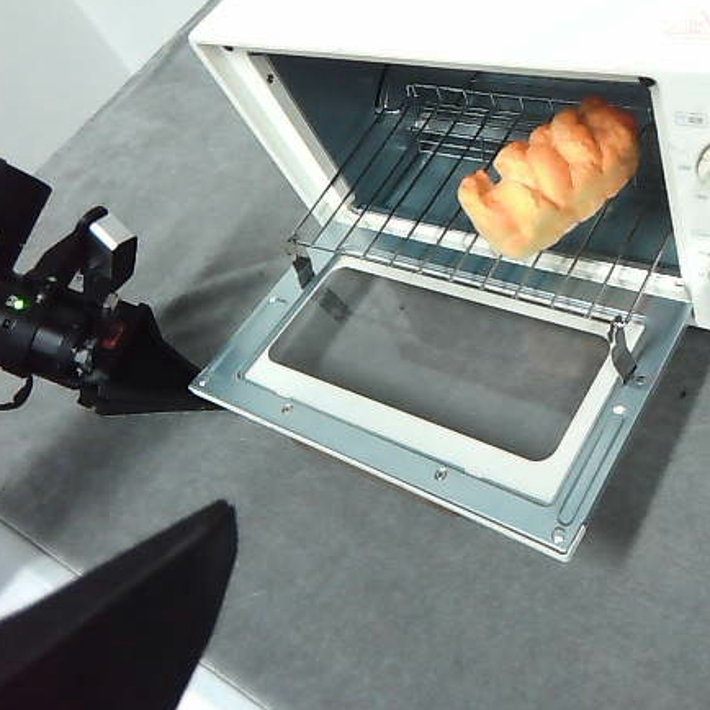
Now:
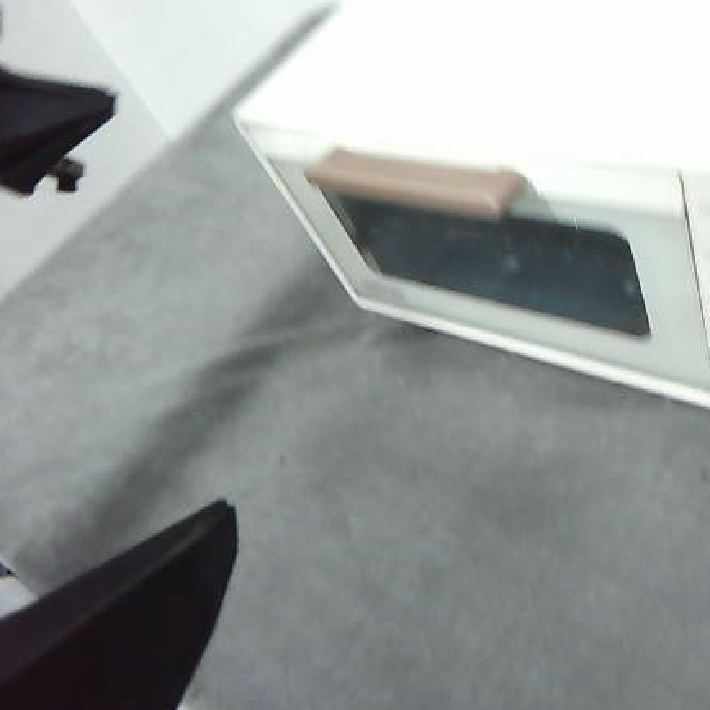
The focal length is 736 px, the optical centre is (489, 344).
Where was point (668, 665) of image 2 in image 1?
[646, 580]
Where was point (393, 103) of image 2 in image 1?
[351, 13]
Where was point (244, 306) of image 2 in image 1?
[213, 241]
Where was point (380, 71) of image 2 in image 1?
out of view
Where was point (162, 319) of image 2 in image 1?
hidden
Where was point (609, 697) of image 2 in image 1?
[588, 613]
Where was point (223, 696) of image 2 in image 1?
hidden
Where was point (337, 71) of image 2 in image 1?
out of view
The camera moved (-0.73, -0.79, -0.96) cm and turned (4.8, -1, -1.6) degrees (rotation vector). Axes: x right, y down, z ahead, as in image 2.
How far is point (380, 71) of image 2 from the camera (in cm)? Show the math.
In image 1: out of view, so can't triangulate
Estimated depth ~ 44.1 cm
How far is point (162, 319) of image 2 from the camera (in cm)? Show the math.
In image 1: hidden, so can't triangulate
Estimated depth ~ 70.5 cm
